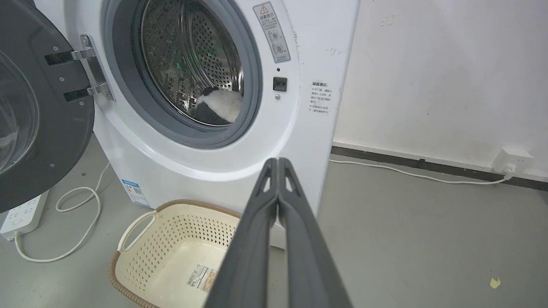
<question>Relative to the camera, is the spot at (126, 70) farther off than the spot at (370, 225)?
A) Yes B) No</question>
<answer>B</answer>
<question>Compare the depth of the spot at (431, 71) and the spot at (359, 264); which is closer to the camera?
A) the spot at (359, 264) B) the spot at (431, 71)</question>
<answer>A</answer>
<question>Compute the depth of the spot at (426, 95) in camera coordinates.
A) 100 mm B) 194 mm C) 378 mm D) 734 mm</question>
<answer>D</answer>
